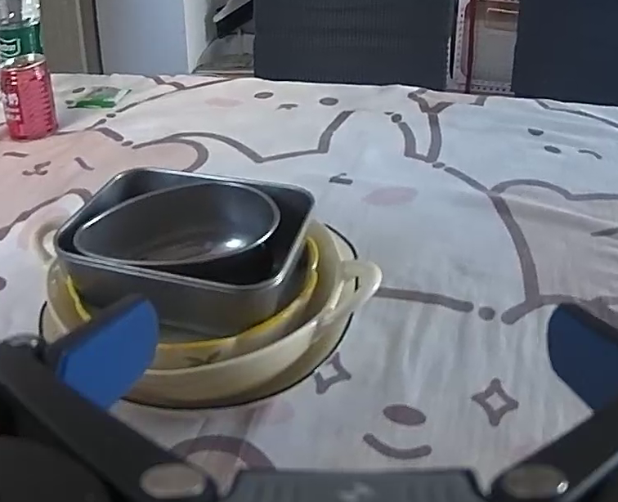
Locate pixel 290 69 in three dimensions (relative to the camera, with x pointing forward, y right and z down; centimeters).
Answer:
(116.8, -3.9, -35.8)

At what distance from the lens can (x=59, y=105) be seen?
76.6cm

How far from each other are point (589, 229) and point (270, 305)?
32.4 centimetres

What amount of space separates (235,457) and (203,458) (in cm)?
1.7

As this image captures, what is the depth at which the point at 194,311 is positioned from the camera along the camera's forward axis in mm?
303

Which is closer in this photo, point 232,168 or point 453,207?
point 453,207

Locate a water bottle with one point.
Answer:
(16,12)

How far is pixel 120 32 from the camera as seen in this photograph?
7.813 ft

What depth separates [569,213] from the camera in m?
0.51

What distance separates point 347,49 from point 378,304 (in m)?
0.83

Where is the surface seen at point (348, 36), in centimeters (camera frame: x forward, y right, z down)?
(111.8, 7.4, -41.1)

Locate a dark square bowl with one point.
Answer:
[190, 285]

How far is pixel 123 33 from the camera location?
238.4 centimetres

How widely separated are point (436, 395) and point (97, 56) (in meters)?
2.56

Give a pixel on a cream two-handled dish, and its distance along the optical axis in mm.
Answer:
(355, 291), 328 mm

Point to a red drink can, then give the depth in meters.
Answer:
[28, 106], 0.648 meters

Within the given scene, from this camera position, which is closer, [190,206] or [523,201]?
[190,206]

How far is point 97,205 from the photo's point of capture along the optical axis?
0.35 m

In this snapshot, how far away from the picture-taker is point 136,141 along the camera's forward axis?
659 mm

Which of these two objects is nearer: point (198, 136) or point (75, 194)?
point (75, 194)

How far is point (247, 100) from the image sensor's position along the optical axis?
0.76 meters

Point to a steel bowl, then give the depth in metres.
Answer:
(181,237), 0.368 metres
